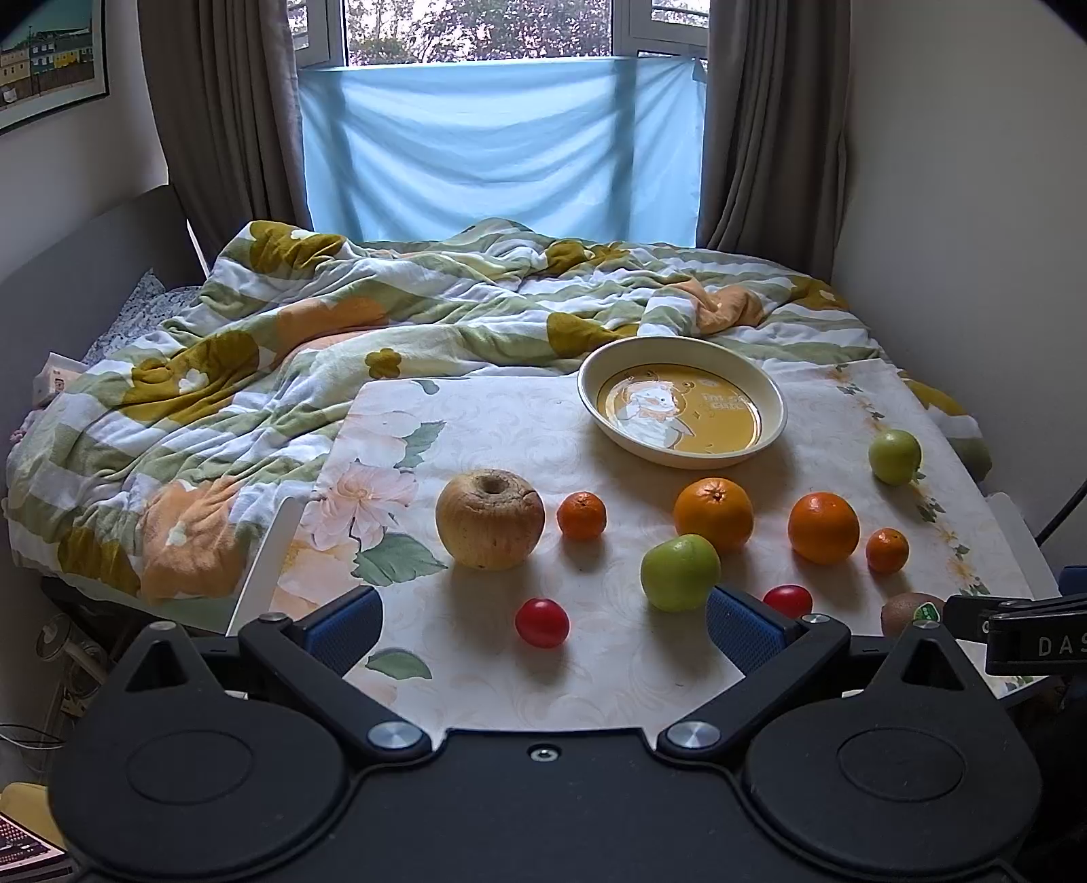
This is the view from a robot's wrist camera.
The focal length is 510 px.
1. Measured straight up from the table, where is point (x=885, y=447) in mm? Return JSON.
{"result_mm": 35}
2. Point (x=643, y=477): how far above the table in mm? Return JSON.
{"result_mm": 0}
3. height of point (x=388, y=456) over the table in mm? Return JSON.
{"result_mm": 0}
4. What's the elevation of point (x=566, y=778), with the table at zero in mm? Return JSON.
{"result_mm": 224}
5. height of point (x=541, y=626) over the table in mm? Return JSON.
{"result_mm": 22}
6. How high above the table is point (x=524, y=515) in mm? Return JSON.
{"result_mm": 52}
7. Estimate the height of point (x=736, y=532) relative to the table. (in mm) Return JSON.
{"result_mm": 31}
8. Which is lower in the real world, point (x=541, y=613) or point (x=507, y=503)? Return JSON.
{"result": "point (x=541, y=613)"}
